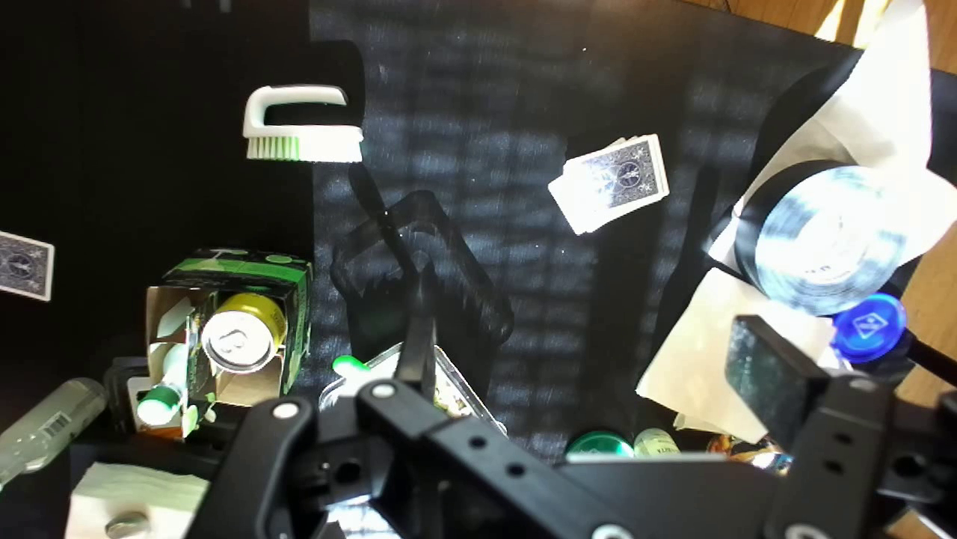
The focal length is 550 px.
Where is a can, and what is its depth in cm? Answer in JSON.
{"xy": [244, 330], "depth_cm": 43.0}
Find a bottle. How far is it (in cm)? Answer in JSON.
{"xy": [38, 436], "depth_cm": 52.3}
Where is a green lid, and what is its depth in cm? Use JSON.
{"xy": [158, 406], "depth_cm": 43.6}
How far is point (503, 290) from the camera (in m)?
0.60
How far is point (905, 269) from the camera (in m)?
0.67
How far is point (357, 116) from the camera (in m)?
0.54
